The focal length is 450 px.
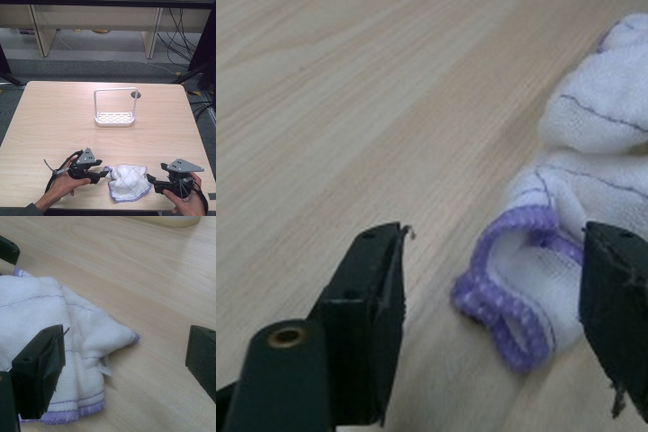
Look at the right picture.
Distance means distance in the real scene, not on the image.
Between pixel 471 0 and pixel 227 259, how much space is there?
165 mm

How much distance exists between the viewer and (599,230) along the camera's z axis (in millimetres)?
88

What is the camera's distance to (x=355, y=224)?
13.9cm

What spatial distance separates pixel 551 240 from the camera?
0.412 ft

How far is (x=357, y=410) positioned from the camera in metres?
0.07

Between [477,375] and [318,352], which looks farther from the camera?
[477,375]

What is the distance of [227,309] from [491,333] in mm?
71

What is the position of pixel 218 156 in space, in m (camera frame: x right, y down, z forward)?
(-0.070, -0.020, 0.152)

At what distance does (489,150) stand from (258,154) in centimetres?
7.9

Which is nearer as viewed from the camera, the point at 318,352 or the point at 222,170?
the point at 318,352

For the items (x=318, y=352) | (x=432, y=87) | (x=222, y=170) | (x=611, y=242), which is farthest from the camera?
(x=432, y=87)

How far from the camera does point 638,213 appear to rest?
0.377 ft

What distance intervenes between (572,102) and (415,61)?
8.6 cm

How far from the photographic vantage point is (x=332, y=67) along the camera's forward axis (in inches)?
7.18

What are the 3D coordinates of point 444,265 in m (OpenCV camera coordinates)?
(0.004, 0.015, 0.132)

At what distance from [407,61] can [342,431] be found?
0.14 metres

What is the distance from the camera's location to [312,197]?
0.14m

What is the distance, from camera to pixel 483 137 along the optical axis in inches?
6.46

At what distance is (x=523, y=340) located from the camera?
116 millimetres

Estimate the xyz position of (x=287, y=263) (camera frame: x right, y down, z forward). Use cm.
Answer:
(-4.1, 1.4, 13.0)

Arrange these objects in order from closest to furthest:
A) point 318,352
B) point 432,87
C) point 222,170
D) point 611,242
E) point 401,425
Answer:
point 318,352 → point 611,242 → point 401,425 → point 222,170 → point 432,87

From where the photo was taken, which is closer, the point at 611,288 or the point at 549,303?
the point at 611,288

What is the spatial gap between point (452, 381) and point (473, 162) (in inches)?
2.97
